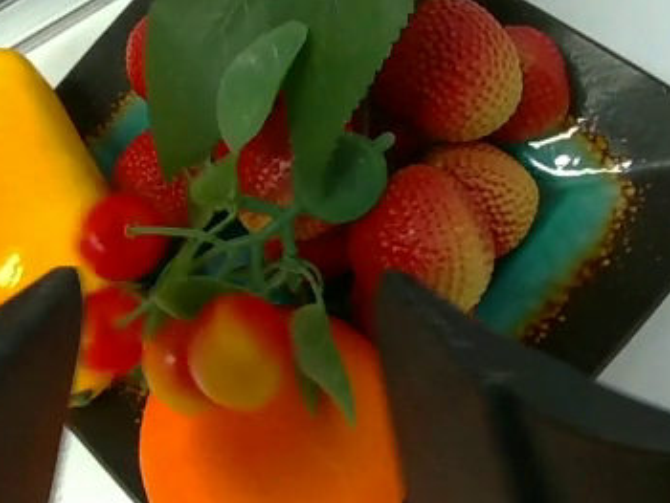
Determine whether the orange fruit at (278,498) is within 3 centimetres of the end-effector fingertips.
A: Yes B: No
B
